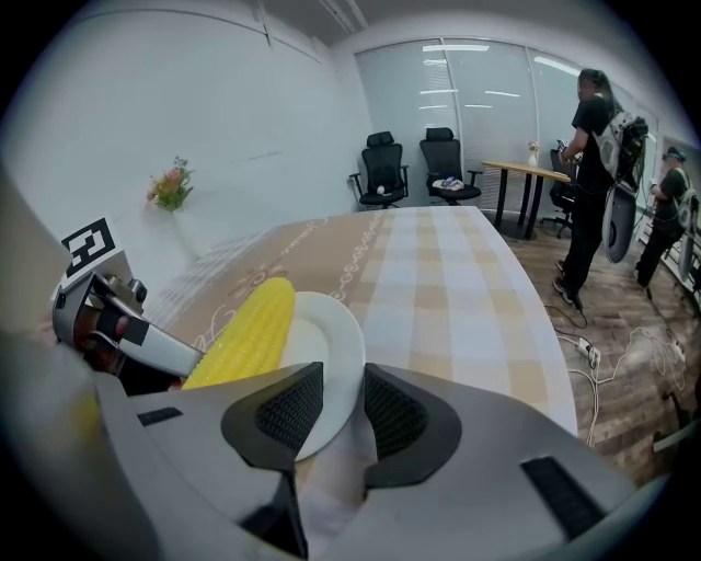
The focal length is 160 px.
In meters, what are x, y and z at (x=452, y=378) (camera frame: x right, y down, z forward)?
(0.068, 0.063, 0.087)

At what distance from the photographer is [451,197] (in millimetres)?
1472

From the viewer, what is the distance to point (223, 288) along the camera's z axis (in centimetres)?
26.7

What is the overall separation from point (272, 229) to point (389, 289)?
45.8 centimetres

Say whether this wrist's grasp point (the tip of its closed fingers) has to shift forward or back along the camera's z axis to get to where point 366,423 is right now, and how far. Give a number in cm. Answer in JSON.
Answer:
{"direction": "back", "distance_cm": 1.9}

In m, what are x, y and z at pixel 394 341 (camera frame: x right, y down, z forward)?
(0.036, 0.046, 0.120)

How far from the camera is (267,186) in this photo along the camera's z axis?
83.1 cm

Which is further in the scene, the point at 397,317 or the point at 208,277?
the point at 208,277

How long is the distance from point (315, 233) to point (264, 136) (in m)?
0.96

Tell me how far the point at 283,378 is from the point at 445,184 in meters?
2.17

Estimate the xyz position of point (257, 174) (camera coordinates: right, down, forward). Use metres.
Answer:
(-0.497, -0.591, 0.757)

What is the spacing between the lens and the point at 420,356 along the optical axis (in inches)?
4.15

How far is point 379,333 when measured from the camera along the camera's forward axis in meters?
0.13

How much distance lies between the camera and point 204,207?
0.54 meters

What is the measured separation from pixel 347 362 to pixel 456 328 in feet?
0.29

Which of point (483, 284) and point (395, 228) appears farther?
point (395, 228)

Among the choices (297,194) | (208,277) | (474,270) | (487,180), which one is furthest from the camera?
(487,180)

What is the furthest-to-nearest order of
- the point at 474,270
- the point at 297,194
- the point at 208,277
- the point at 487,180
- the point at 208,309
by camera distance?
the point at 487,180 → the point at 297,194 → the point at 208,277 → the point at 208,309 → the point at 474,270

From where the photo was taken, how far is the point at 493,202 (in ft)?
5.54

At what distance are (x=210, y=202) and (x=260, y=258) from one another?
56.6 cm

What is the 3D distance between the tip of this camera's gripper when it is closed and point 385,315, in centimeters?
5.8

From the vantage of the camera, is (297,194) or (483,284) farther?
(297,194)

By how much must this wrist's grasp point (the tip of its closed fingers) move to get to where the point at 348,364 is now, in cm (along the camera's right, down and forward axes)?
(0.8, 0.6, 0.3)

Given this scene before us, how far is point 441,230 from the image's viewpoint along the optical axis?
0.23m

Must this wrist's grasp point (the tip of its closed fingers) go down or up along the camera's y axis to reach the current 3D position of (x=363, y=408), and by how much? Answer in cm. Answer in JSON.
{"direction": "down", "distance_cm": 3.2}

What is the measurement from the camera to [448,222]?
24.5 cm

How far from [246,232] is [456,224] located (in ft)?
2.88
